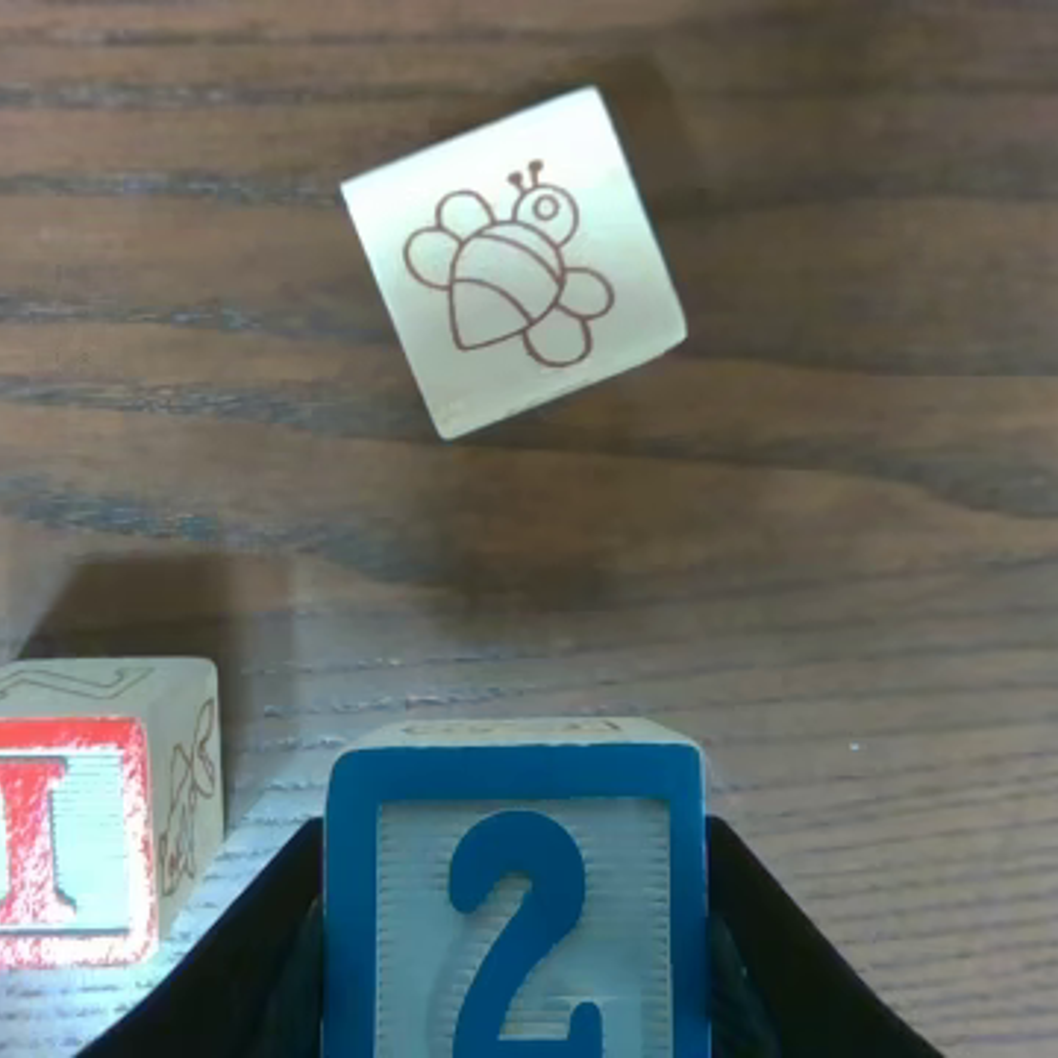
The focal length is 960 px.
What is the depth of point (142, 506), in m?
0.135
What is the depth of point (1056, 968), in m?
0.146
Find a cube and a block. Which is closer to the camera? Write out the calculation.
Cube: at (51, 768), depth ~ 10.7 cm
Block: at (515, 827), depth ~ 7.4 cm
Comparison: 7.4 < 10.7
Answer: block
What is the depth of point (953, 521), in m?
0.139
